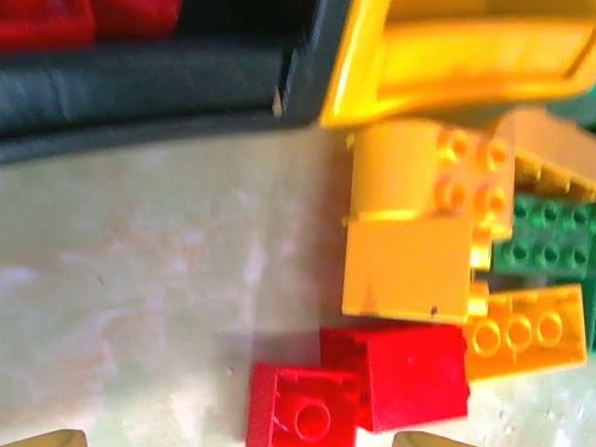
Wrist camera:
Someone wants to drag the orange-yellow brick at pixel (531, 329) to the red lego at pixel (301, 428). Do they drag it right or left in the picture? Left
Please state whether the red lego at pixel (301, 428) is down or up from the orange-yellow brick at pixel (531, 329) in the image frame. Down
